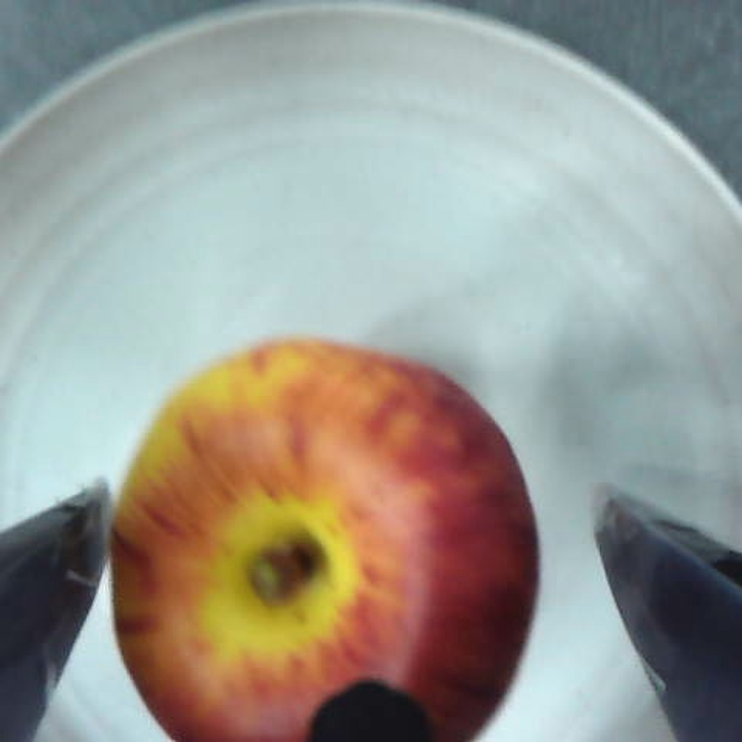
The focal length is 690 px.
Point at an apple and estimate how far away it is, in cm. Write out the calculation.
Pixel: (323, 535)
Opposite edges: (115, 541), (537, 541)
Span in pixels = 537 - 115 = 422 px
True span ~ 6.1 cm
Depth = focal length * true span / span in pixels = 690 * 6.1 / 422 = 10.0 cm
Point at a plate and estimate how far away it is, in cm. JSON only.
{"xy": [393, 201], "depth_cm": 17.0}
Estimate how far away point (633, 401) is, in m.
0.157
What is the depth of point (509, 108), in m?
0.154
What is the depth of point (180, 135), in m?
0.181
